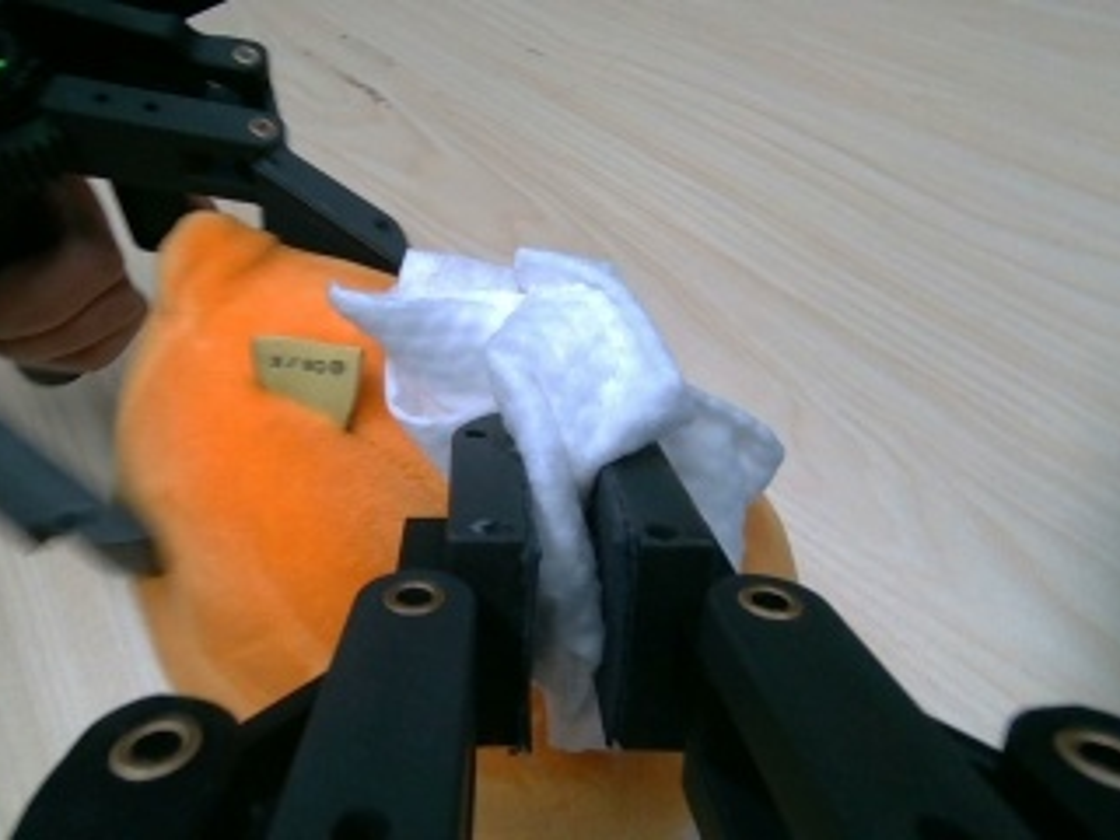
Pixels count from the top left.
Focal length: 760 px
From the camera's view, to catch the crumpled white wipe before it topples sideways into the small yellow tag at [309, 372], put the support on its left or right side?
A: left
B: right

A

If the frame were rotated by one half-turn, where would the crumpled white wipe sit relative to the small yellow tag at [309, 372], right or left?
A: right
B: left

B

